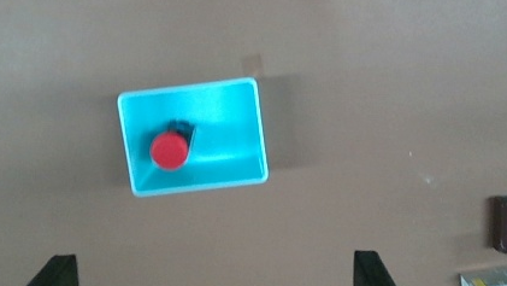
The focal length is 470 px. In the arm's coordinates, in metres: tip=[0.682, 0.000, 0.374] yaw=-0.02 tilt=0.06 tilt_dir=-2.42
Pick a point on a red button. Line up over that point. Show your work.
Red button: pixel (167, 147)
Spot straight below the gripper: (253, 98)
Error right in the picture ≈ -0.086 m
Error up in the picture ≈ -0.039 m
Picture right, in the arm's axes = (cos(yaw), sin(yaw)) = (cos(-0.02), sin(-0.02)) = (1.000, -0.020)
Picture up, in the arm's axes = (-sin(yaw), cos(yaw)) = (0.020, 1.000)
Move = error right × picture right + error up × picture up = -0.086 × (1.000, -0.020) + (-0.039) × (0.020, 1.000) = (-0.087, -0.037) m
New position = tip + move = (0.682, 0.000) + (-0.087, -0.037) = (0.595, -0.037) m
Distance to move = √((-0.087)² + (-0.037)²) = 0.095 m
Lined up to begin with (within 0.02 m)? 0.095 ≥ 0.02, so no
